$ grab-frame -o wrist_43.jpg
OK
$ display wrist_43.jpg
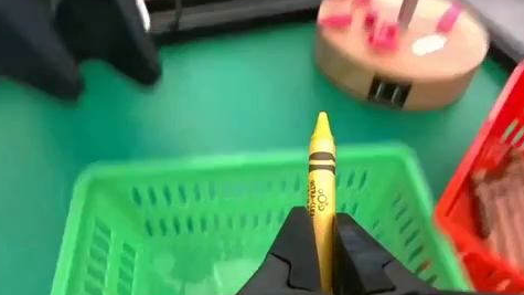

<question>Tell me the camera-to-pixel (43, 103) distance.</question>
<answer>10 inches.</answer>
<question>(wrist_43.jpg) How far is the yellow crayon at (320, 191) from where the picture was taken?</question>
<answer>4 inches.</answer>
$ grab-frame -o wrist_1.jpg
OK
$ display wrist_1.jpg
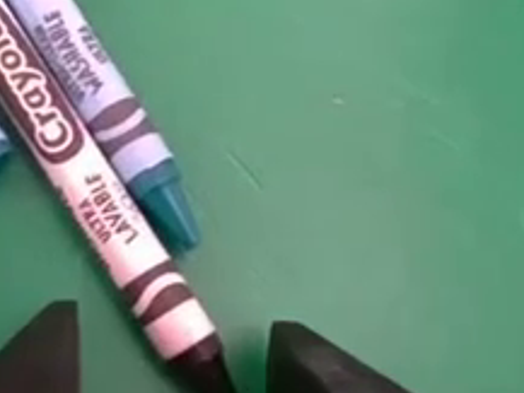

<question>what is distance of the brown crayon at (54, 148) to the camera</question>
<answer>4 inches.</answer>
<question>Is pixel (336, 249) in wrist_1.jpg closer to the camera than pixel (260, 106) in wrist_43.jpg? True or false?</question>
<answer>True.</answer>
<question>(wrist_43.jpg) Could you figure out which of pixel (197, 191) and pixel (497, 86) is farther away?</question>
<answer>Pixel (497, 86).</answer>
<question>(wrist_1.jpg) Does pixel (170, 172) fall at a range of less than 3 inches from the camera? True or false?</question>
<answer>False.</answer>
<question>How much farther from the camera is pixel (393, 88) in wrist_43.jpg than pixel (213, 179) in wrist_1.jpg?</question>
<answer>5 inches.</answer>
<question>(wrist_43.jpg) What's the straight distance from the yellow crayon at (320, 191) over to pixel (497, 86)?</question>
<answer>11 inches.</answer>
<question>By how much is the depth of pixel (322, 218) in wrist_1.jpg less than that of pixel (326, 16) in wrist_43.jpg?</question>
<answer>6 inches.</answer>
